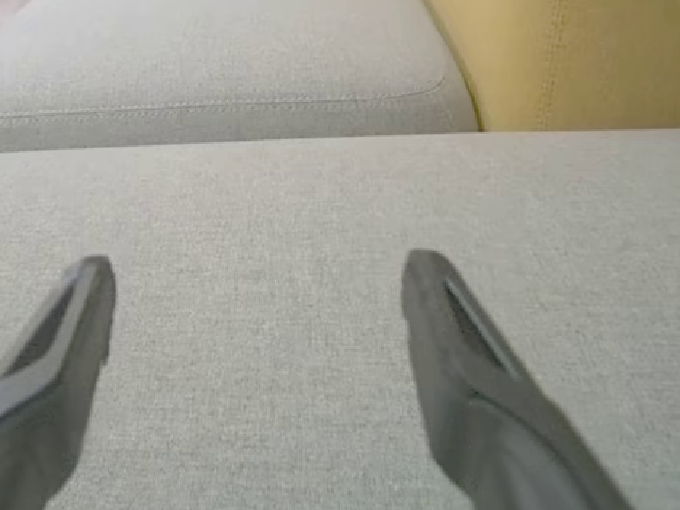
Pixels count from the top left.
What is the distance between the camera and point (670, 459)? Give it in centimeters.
25.7
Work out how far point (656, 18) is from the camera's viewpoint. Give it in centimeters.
55.4
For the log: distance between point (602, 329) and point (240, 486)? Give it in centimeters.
16.1
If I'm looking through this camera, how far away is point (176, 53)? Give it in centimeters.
68.2
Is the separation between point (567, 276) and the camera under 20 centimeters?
No.
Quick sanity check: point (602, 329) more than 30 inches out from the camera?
No.
